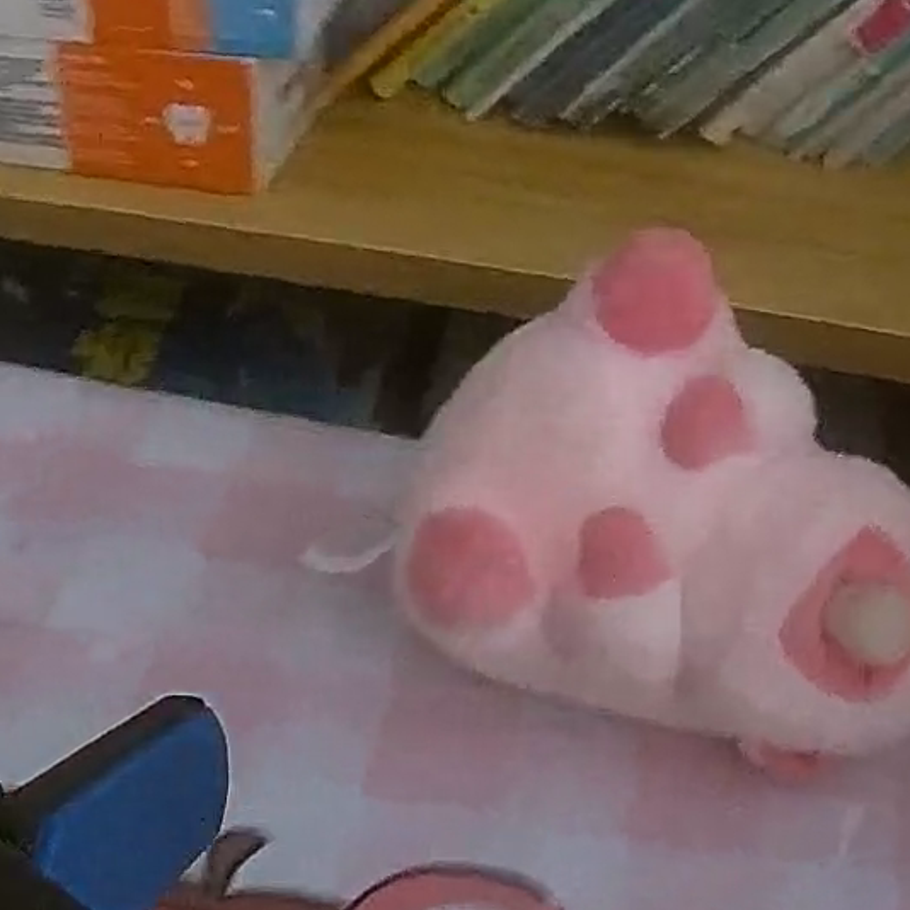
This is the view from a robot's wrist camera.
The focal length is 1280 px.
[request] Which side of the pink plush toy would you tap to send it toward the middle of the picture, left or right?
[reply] right
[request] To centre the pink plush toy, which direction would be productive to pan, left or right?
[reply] right
